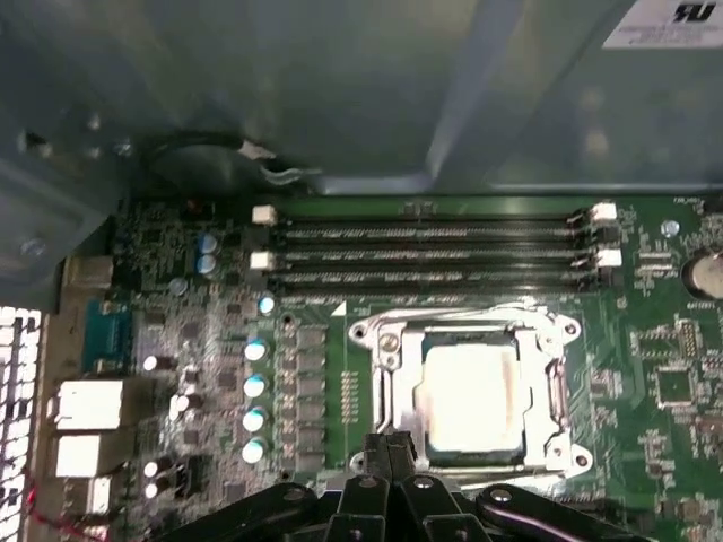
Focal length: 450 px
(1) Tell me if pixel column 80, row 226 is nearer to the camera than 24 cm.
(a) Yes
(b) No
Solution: (a)
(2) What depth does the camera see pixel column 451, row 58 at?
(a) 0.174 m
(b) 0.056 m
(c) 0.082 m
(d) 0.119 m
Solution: (d)
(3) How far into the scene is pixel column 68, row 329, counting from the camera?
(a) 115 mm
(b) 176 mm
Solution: (b)
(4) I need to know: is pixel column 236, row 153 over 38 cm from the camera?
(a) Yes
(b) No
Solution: (b)
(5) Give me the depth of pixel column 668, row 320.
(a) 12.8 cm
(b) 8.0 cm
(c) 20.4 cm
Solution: (c)
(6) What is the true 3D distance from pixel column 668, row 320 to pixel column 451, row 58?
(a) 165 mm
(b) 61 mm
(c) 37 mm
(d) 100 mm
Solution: (a)
